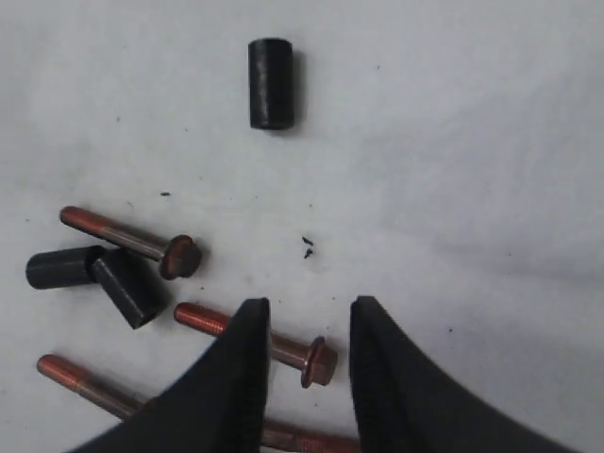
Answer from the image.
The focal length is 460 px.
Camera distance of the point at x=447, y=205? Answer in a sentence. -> The z-distance from the camera to the point at x=447, y=205 is 17.3 centimeters.
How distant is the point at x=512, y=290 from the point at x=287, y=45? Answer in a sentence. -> The direct distance between the point at x=287, y=45 and the point at x=512, y=290 works out to 12.2 centimeters.
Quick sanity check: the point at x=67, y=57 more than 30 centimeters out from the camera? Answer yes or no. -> no
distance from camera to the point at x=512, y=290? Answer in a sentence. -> From the lens, the point at x=512, y=290 is about 16.9 centimeters away.
